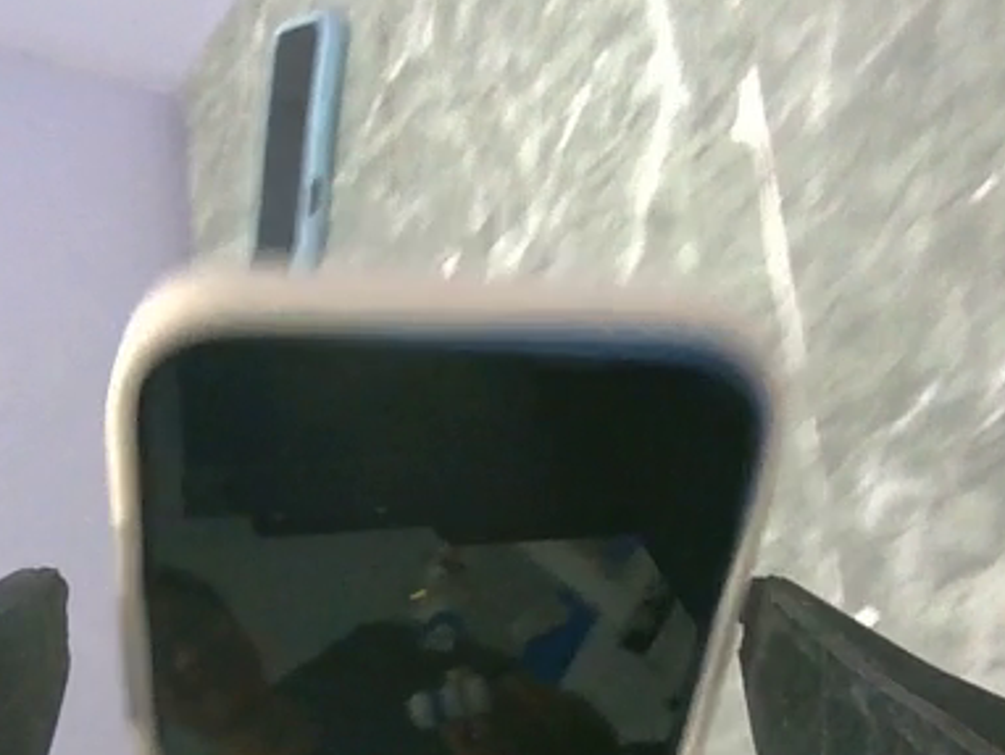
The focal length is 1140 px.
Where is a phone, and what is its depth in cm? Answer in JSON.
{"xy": [435, 464], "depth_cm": 12.6}
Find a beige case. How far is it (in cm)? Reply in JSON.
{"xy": [211, 303], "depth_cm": 11.6}
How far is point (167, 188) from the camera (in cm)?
85.2
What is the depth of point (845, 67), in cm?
33.3
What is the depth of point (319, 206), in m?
0.621
